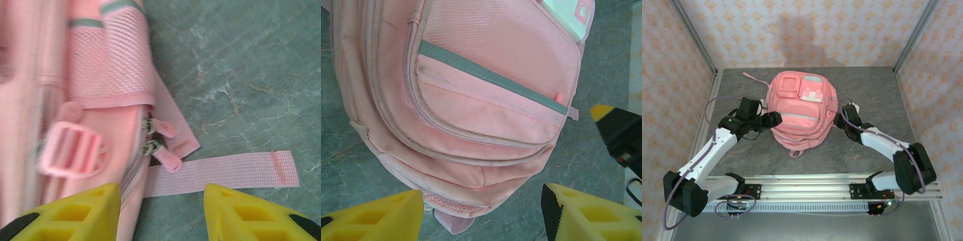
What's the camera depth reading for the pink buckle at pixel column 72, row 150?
Around 12.6 centimetres.

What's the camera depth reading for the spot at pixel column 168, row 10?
Around 21.7 centimetres.

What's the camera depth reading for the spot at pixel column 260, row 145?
Around 15.4 centimetres.

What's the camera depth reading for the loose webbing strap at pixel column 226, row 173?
Around 15.4 centimetres.

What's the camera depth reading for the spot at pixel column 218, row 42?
Around 18.8 centimetres.

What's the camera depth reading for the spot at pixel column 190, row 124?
Around 17.6 centimetres.

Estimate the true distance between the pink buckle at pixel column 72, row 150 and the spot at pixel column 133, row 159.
Around 4.3 centimetres.

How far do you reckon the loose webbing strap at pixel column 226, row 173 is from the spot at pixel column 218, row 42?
Around 12.1 centimetres.

